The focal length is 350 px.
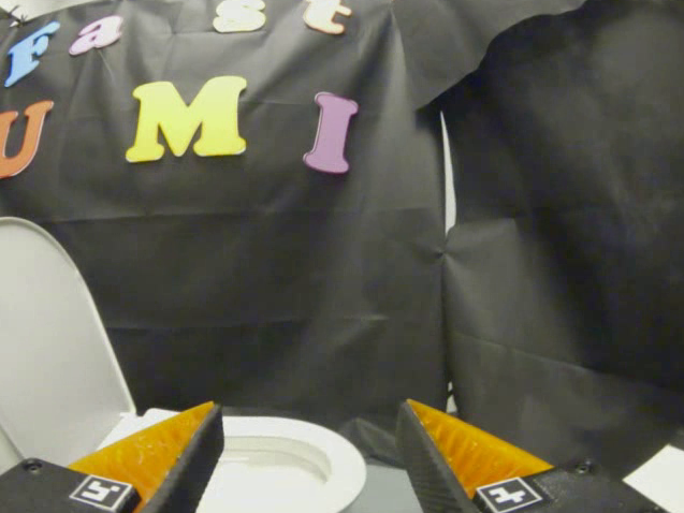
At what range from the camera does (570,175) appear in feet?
1.824

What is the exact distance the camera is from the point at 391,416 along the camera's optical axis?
105.9cm

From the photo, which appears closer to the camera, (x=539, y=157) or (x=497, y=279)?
(x=539, y=157)

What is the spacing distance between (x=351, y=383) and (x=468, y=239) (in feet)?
2.173

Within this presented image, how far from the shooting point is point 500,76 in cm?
67.0

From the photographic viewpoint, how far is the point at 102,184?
906 mm

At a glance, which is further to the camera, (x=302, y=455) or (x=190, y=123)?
(x=190, y=123)

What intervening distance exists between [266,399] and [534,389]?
872 millimetres

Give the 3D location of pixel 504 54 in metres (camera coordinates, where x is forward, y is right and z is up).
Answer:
(0.627, 0.404, 0.569)

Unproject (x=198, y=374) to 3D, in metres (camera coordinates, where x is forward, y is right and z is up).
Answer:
(1.033, -0.482, -0.454)

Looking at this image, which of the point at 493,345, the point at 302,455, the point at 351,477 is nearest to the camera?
the point at 351,477

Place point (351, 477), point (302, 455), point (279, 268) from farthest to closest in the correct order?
point (279, 268) > point (302, 455) > point (351, 477)

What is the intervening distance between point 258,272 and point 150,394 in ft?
2.130

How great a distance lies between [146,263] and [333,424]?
0.903 m

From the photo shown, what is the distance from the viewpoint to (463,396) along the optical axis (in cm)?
92.7

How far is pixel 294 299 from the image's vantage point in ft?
3.561

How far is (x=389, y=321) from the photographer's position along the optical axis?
3.582ft

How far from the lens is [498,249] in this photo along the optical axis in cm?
82.5

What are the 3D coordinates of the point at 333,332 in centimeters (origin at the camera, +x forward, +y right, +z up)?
(111.1, -2.6, -28.4)

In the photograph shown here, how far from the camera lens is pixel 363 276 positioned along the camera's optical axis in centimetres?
111.3

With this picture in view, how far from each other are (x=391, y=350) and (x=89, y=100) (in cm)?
146.9

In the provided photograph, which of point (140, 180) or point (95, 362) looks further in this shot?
point (140, 180)

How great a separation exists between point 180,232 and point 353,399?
2.823 ft
